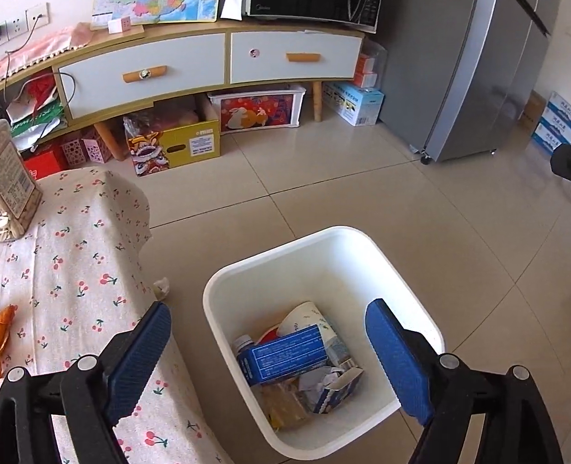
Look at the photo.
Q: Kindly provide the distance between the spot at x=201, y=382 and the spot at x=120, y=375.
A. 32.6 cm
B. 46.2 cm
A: B. 46.2 cm
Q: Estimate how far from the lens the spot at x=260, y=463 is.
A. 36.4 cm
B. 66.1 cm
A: A. 36.4 cm
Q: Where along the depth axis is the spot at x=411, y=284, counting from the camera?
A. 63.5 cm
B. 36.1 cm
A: A. 63.5 cm
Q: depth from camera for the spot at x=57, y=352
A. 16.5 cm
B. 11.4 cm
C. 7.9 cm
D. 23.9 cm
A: A. 16.5 cm
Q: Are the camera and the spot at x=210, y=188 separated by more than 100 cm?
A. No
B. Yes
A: A. No
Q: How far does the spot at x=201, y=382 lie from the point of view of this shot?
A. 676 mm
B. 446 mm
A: B. 446 mm
